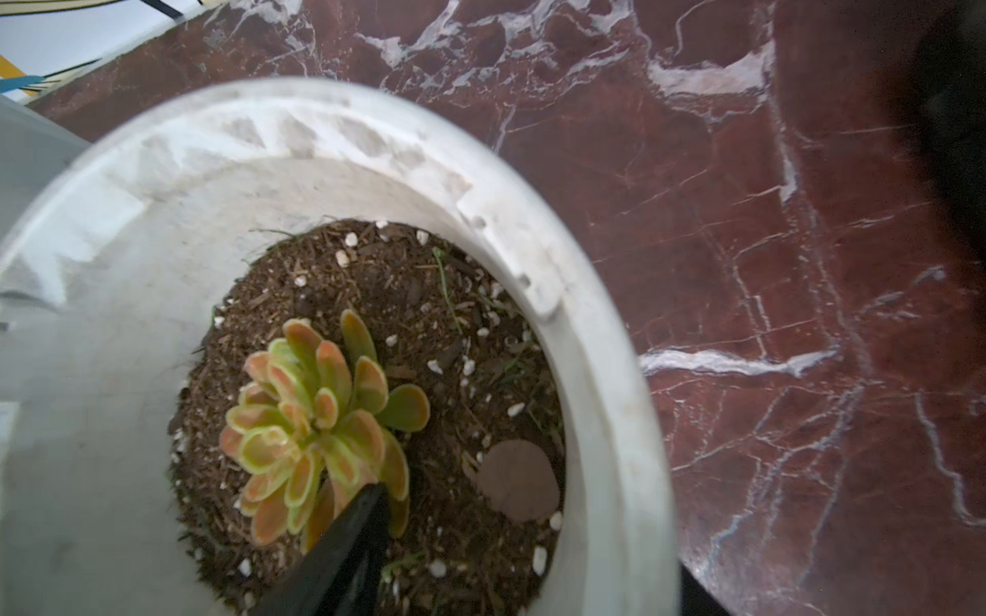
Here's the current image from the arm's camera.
Which way should you move, and how far in each direction, so you point directly at the white pot located at <135, 240>?
left: 0.104 meters, then up: 0.058 meters

